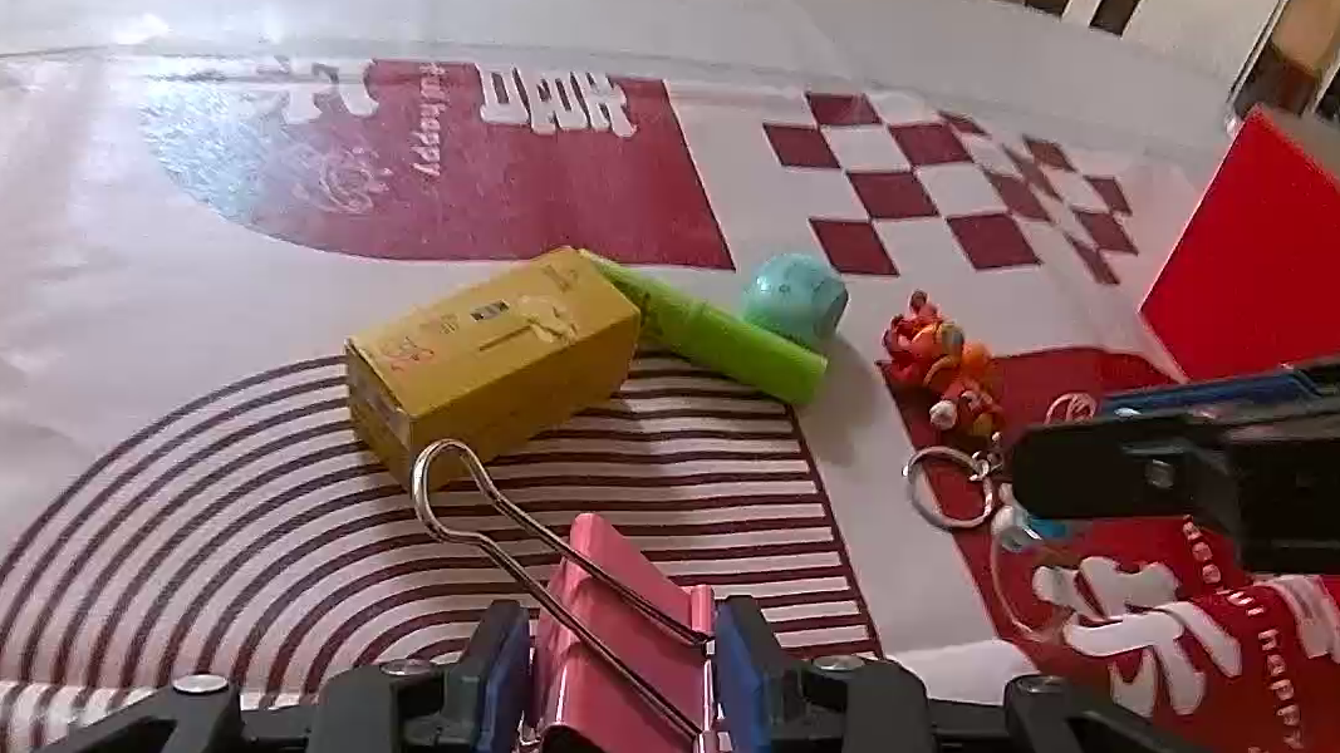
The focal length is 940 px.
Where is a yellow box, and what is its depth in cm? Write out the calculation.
Position in the image: (529, 345)
Edges: (356, 425), (633, 306)
Size in the image = sqrt((633 - 356)^2 + (425 - 306)^2) = 301 px
Physical size: about 7.5 cm
Distance = focal length * physical size / size in the image = 940 * 7.5 / 301 = 23.4 cm
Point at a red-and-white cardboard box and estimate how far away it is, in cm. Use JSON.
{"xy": [1318, 249], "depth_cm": 26.5}
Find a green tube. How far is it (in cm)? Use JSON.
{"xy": [703, 334], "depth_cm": 26.6}
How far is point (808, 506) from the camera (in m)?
0.248
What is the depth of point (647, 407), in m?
0.261
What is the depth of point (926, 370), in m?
0.286
